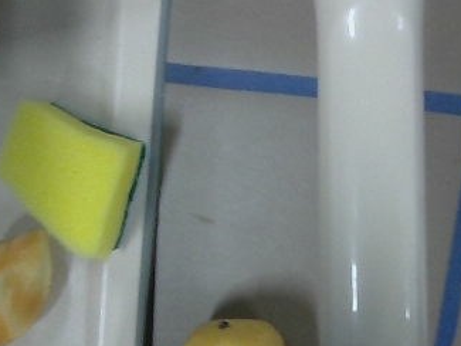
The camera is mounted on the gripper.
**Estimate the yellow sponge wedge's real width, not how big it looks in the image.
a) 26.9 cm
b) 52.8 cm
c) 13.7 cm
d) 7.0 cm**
d

